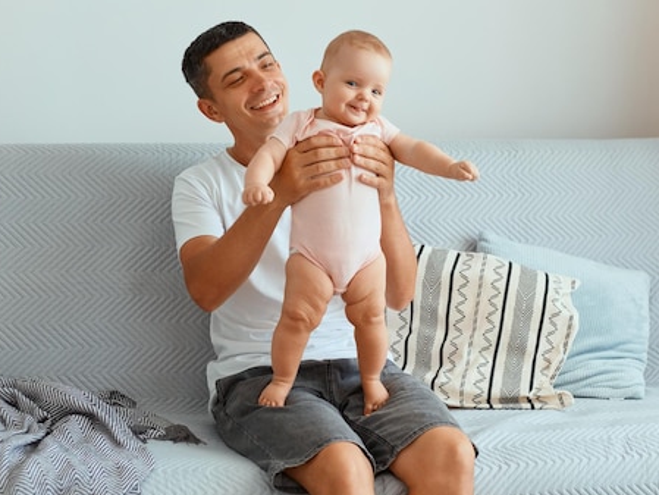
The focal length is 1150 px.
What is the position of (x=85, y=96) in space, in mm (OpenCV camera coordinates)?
(-531, -330, 2504)

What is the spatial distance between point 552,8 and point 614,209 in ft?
1.83

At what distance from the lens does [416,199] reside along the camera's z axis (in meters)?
2.36

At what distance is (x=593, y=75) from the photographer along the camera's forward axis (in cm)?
276

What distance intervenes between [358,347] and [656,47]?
138cm

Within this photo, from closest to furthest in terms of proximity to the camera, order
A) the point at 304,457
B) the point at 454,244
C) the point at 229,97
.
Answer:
the point at 304,457 < the point at 229,97 < the point at 454,244

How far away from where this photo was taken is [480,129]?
107 inches

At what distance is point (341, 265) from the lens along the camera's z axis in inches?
67.9

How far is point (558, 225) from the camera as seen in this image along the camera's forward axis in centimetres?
241

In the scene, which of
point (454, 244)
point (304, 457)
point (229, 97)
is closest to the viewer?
point (304, 457)

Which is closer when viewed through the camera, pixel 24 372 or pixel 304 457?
pixel 304 457

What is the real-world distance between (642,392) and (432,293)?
452mm

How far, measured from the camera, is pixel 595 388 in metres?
2.24

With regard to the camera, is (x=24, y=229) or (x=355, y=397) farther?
(x=24, y=229)

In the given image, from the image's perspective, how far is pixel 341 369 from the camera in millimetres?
1924

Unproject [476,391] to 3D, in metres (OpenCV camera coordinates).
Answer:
(0.28, 0.27, 2.16)

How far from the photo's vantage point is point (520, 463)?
1.83 m

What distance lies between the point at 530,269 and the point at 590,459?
1.65 feet

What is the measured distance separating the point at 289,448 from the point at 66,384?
0.62 meters

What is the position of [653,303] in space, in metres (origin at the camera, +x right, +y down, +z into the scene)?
(0.68, 0.12, 2.39)

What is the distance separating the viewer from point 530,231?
2395mm

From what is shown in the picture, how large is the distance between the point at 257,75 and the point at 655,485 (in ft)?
3.11
